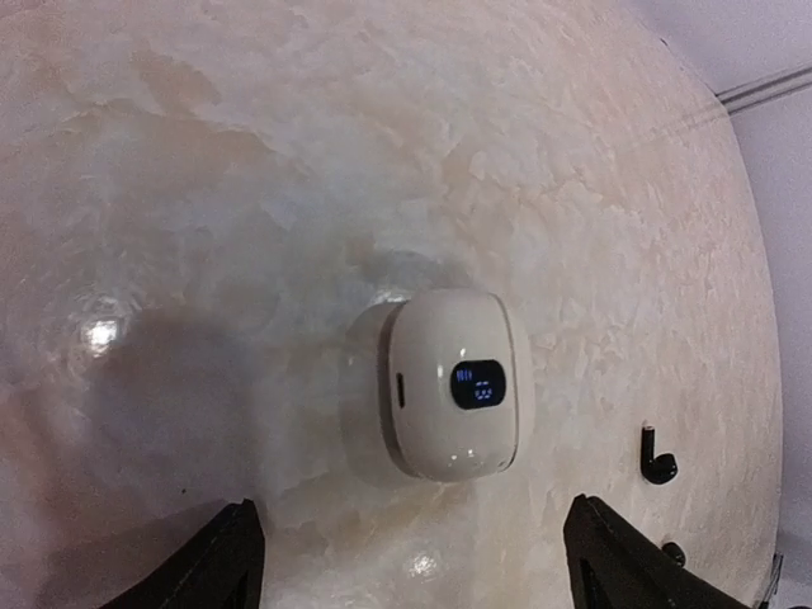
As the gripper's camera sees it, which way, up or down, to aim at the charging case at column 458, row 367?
Up.
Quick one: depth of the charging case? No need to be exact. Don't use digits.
Eleven centimetres.
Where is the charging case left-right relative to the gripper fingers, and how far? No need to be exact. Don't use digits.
Right one centimetre.
